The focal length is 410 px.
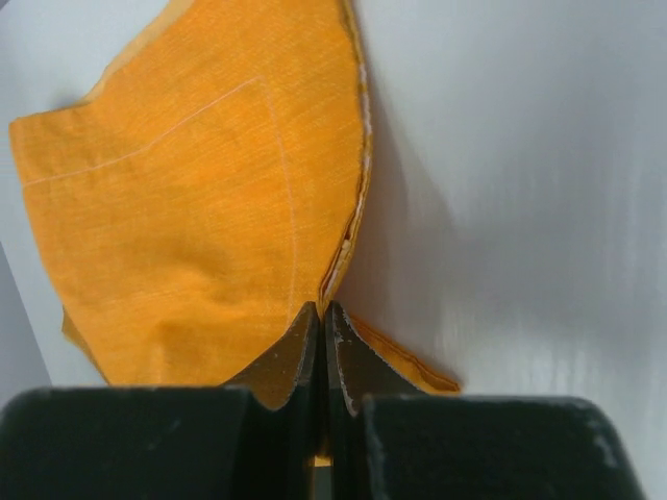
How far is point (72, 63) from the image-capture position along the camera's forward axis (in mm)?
266

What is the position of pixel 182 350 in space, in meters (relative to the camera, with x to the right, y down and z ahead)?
(-0.084, 0.054, 0.228)

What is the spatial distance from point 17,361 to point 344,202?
0.728 m

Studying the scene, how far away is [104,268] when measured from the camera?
9.99 inches

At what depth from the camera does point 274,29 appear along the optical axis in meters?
0.155

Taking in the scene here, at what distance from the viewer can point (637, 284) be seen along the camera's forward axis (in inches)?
4.15

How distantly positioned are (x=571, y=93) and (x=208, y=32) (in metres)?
0.144

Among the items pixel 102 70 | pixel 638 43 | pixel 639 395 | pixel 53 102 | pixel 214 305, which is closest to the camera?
pixel 638 43

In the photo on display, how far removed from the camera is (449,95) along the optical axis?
0.121 meters

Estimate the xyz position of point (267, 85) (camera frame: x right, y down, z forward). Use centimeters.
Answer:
(-2.6, -6.7, 16.3)

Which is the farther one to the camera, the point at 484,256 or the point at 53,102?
the point at 53,102

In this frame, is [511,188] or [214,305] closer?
[511,188]

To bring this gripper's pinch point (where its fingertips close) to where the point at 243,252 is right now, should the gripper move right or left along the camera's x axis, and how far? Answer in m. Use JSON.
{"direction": "left", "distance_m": 0.038}

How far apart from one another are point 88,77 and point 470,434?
1.017 feet

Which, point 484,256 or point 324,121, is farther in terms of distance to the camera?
point 324,121

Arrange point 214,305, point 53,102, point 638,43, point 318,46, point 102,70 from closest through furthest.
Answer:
point 638,43 < point 318,46 < point 214,305 < point 102,70 < point 53,102

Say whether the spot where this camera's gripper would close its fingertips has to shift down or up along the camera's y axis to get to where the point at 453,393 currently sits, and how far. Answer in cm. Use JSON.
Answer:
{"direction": "down", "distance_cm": 3.1}

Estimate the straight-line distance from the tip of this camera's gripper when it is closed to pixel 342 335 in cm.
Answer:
4.2

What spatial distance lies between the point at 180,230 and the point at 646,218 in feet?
0.631

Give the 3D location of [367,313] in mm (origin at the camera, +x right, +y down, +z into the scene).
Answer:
(14, 24, 167)

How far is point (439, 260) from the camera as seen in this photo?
0.139m

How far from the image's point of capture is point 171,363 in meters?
0.234

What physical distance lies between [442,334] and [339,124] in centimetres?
8.5

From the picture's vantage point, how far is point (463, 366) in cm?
14.5

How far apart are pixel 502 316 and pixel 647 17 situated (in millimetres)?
85

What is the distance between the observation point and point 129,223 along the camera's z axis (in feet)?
0.769

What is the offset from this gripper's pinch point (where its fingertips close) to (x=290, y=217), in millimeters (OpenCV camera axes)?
(-14, -35, 22)
